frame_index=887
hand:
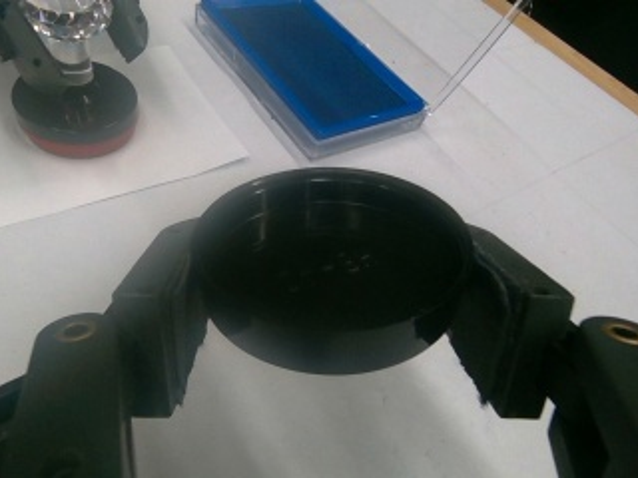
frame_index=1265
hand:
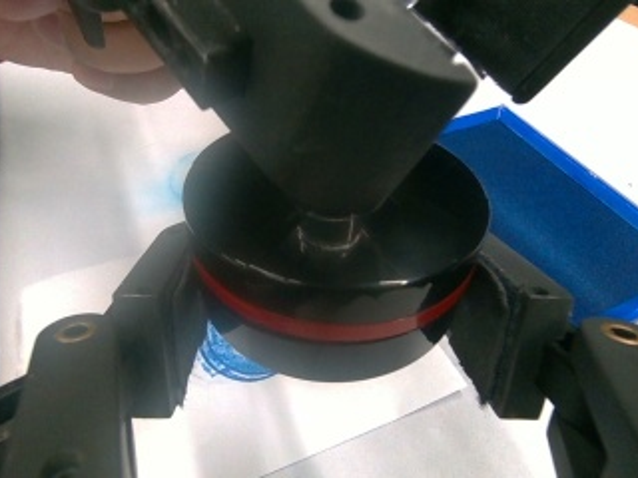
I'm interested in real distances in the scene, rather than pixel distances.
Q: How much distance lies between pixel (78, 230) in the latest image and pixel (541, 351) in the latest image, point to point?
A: 19.1 cm
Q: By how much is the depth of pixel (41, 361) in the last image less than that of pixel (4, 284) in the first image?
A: 8.7 cm
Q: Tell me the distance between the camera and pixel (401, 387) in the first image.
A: 16.9 cm
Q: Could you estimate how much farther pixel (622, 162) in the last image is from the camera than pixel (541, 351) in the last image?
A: 18.5 cm
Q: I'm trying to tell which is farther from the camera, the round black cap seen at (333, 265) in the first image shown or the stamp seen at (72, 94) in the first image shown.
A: The stamp
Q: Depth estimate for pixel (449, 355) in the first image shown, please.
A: 18.4 cm
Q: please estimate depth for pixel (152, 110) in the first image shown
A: 21.9 cm
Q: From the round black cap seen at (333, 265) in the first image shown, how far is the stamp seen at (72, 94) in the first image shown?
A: 14.2 cm
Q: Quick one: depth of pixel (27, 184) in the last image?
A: 21.0 cm
